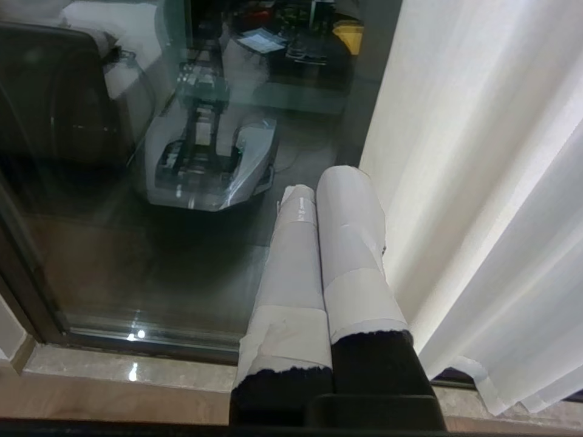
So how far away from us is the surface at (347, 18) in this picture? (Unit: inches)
Looks like 21.4 inches.
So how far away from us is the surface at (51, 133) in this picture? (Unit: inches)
Looks like 27.3 inches.
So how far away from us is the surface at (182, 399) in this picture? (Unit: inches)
Looks like 43.6 inches.
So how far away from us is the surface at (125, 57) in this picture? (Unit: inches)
Looks like 23.4 inches.
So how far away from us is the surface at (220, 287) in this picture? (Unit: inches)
Looks like 39.0 inches.
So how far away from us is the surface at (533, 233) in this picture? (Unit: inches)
Looks like 26.6 inches.
